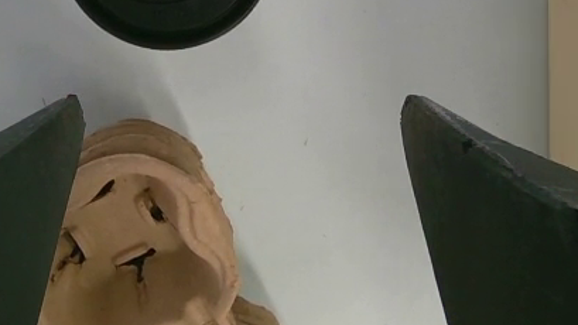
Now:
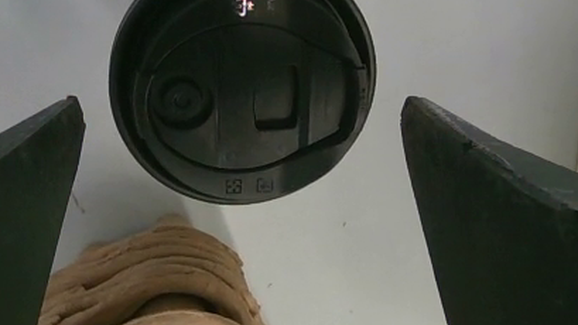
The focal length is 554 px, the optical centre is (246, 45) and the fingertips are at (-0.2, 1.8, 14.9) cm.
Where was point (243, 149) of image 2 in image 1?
out of view
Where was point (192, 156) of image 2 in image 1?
out of view
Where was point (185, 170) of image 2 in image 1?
[119, 3]
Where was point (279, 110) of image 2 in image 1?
out of view
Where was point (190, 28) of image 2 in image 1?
out of view
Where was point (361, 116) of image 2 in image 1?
out of view
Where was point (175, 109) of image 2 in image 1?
out of view
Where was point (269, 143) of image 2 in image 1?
out of view
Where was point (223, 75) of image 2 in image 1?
out of view
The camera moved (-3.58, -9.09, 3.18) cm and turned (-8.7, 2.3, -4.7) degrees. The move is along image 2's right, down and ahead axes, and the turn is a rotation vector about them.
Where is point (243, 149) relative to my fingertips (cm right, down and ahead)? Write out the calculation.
Match in image 1: out of view, so can't triangulate
Depth by eye ~ 17.3 cm
Right of the camera = (x - centre x) * depth / focal length = (243 - 246) * 17.3 / 554 = -0.1 cm
Down from the camera = (y - centre y) * depth / focal length = (149 - 45) * 17.3 / 554 = 3.2 cm
From the fingertips = (right, down, depth) - fingertips = (-0.1, 3.2, 17.3) - (-0.2, 1.8, 14.9) = (0.1, 1.4, 2.4) cm
Between the fingers? no
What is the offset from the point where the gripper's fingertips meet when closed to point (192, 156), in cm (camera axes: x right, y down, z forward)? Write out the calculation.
Match in image 1: out of view, so can't triangulate
Depth by eye ~ 17.3 cm
Right of the camera = (x - centre x) * depth / focal length = (192 - 246) * 17.3 / 554 = -1.7 cm
Down from the camera = (y - centre y) * depth / focal length = (156 - 45) * 17.3 / 554 = 3.5 cm
From the fingertips = (right, down, depth) - fingertips = (-1.7, 3.5, 17.3) - (-0.2, 1.8, 14.9) = (-1.5, 1.7, 2.4) cm
Between the fingers? no
